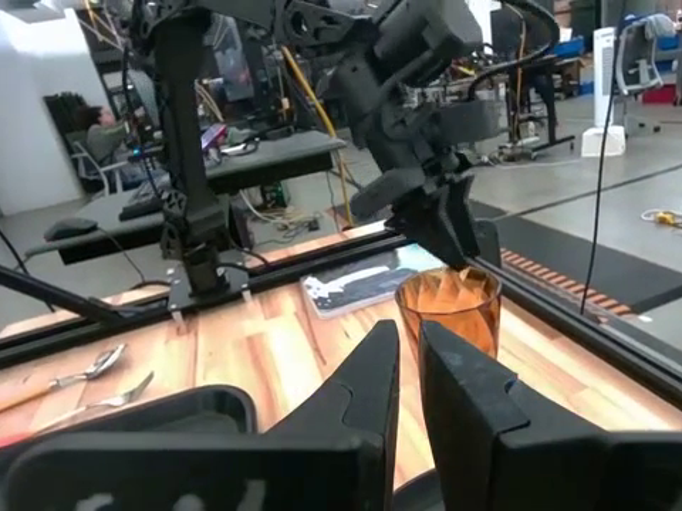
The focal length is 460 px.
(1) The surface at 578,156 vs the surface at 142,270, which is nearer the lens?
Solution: the surface at 142,270
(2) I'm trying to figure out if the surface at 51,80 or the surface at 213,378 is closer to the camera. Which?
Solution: the surface at 213,378
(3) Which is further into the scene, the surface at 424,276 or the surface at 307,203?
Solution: the surface at 307,203
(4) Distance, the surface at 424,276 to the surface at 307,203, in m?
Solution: 3.61 m
